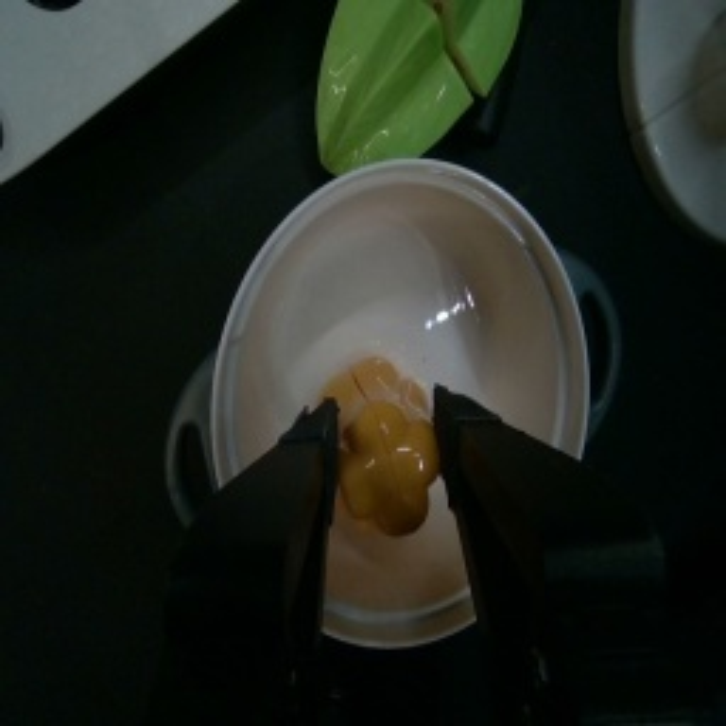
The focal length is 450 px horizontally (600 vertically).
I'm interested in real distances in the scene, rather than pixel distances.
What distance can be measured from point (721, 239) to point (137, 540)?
0.829 ft

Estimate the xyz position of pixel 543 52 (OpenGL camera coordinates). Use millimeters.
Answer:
(68, 88, -166)

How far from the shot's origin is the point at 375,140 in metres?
0.14

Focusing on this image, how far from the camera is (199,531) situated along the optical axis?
0.256 ft

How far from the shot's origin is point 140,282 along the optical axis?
0.522 ft

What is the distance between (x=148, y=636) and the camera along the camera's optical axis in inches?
7.00

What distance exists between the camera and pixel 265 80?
0.15 m

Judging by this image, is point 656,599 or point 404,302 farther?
point 404,302

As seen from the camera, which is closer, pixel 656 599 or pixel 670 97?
pixel 656 599

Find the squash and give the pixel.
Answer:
[384, 466]

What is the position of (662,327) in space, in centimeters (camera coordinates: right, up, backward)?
(12.8, 1.2, -18.8)

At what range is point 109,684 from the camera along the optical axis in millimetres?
179

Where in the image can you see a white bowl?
(285, 270)

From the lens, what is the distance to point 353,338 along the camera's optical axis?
157 millimetres

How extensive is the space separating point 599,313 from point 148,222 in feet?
0.58

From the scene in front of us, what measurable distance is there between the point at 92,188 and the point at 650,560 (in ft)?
0.58

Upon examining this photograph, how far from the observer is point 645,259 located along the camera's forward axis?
0.599 ft

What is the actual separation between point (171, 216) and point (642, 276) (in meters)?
0.19
